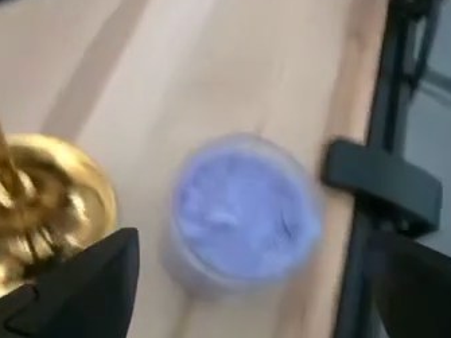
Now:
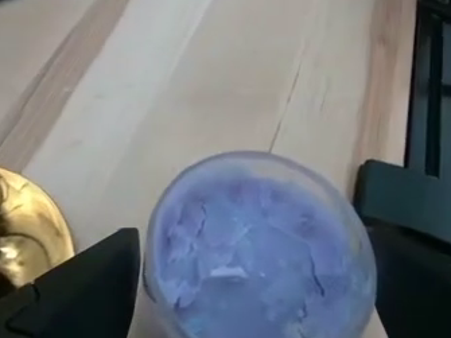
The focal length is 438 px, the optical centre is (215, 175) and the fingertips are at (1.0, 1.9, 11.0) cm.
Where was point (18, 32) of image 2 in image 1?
[62, 24]
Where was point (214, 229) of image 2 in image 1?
[216, 190]
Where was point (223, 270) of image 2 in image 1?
[221, 216]
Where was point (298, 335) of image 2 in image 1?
[270, 258]
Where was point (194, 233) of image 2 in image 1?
[202, 192]
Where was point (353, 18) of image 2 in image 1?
[332, 14]
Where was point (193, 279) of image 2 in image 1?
[201, 221]
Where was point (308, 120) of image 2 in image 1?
[291, 104]
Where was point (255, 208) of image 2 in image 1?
[245, 176]
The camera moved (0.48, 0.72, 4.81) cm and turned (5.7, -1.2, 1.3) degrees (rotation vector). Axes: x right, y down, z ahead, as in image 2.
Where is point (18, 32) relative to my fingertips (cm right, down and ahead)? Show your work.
In image 1: (62, 24)
Lens distortion: small
With the camera's turn undone = (62, 24) rotated by (-5.7, 1.2, -1.3) degrees = (74, 75)
Parallax in x = 74 - 18 = 56 px
Pixels from centre = 74 - 215 = -141 px
Depth = (focal length × move right - pixels from centre × move ahead) / parallax = (438 × 0.48 - (-141) × 4.81) / 56 = (210.24 - (-678.21)) / 56 = 888.45 / 56 = 15.9 cm
Right of the camera = (x - centre x) × depth / focal length = (18 - 215) × 15.9 / 438 = -7.2 cm
Down from the camera = (y - centre y) × depth / focal length = (32 - 175) × 15.9 / 438 = -5.2 cm
Offset = (right, down, depth) - fingertips = (-7.2, -5.2, 15.9) - (1.0, 1.9, 11.0) = (-8.2, -7.1, 4.9) cm
Between the fingers? no
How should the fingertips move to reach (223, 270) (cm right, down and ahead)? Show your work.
In image 1: (221, 216)
Lens distortion: small
With the camera's turn undone = (221, 216) rotated by (-5.7, 1.2, -1.3) degrees = (232, 260)
Parallax in y = 260 - 270 = -10 px
Pixels from centre = 260 - 175 = 85 px
Depth = (focal length × move down - pixels from centre × move ahead) / parallax = (438 × 0.72 - 85 × 4.81) / (-10) = (315.36 - 408.85) / (-10) = -93.49 / (-10) = 9.3 cm
Right of the camera = (x - centre x) × depth / focal length = (223 - 215) × 9.3 / 438 = 0.2 cm
Down from the camera = (y - centre y) × depth / focal length = (270 - 175) × 9.3 / 438 = 2.0 cm
Offset = (right, down, depth) - fingertips = (0.2, 2.0, 9.3) - (1.0, 1.9, 11.0) = (-0.8, 0.1, -1.7) cm
Between the fingers? yes
